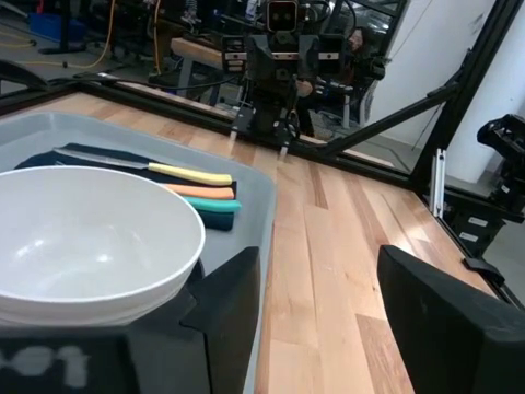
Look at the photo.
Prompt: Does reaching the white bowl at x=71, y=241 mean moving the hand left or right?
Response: Left

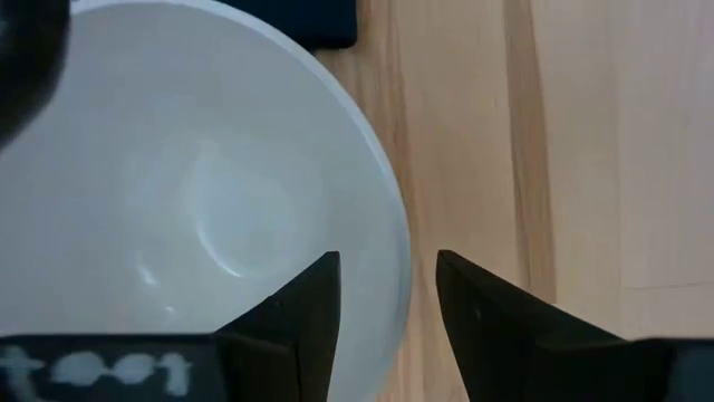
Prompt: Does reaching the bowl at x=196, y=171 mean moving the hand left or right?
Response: Left

